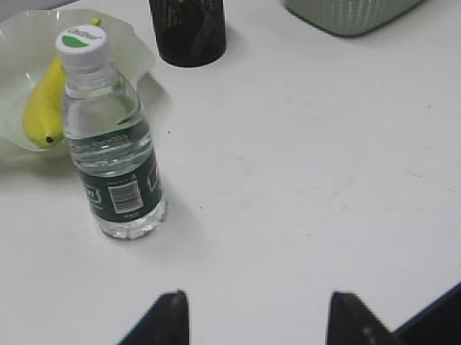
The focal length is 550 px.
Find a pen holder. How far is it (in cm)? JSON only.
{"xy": [184, 5], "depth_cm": 54.9}
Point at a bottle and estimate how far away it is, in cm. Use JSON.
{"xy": [111, 138], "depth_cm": 35.7}
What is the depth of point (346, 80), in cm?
56.7
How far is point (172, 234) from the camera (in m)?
0.44
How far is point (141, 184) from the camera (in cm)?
39.4
